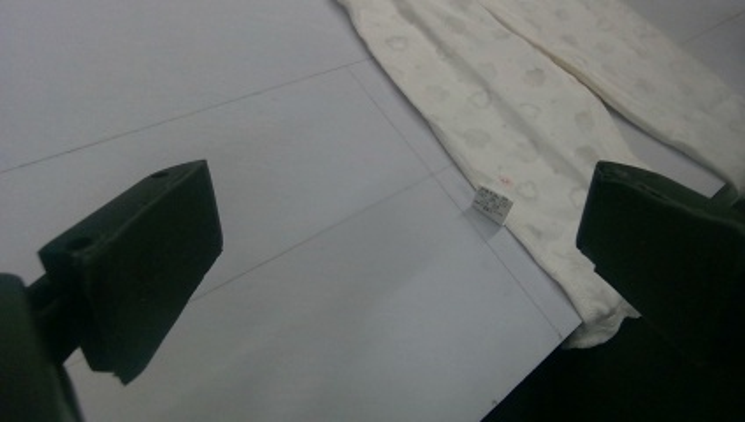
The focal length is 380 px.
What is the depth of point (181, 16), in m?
0.233
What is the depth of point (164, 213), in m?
0.070
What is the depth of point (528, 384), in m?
0.173
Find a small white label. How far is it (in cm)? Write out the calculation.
Position in the image: (491, 204)
Endpoints: (474, 196), (506, 212)
Span in pixels = sqrt((506 - 474)^2 + (212 - 196)^2) = 36 px
Real span ≈ 1.8 cm
Distance from the camera = focal length * real span / span in pixels = 380 * 1.8 / 36 = 19.0 cm
